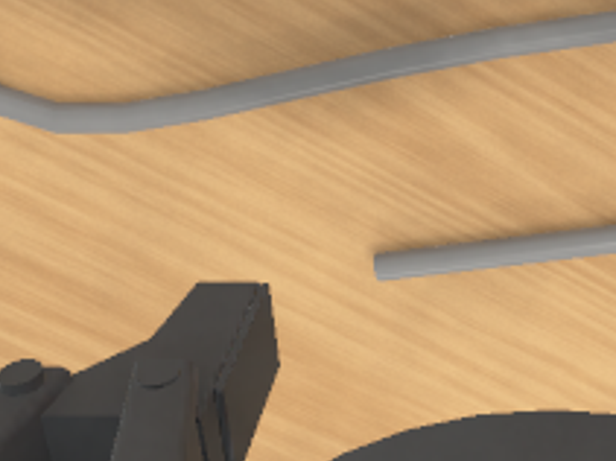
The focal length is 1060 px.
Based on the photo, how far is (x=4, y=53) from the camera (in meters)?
0.236

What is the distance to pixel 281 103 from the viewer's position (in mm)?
224

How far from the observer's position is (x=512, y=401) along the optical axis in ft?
0.842

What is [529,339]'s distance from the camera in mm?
247

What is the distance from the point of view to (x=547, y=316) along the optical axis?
0.243m

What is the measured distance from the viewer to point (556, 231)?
0.229 m
